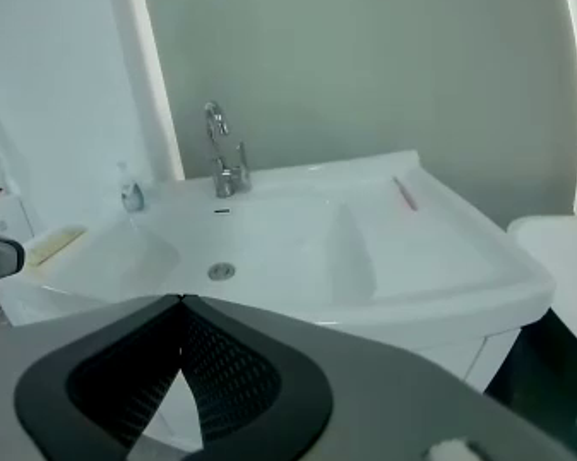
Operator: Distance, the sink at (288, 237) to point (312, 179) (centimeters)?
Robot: I'd say 16.4 centimeters.
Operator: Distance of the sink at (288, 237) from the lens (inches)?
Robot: Close to 25.8 inches.
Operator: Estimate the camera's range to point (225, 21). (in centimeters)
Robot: 62.1 centimeters.
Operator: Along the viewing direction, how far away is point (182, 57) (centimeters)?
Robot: I'd say 67.9 centimeters.
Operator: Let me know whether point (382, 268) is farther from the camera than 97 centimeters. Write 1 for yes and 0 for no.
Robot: 0
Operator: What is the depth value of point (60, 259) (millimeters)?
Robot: Estimated at 449 millimeters.
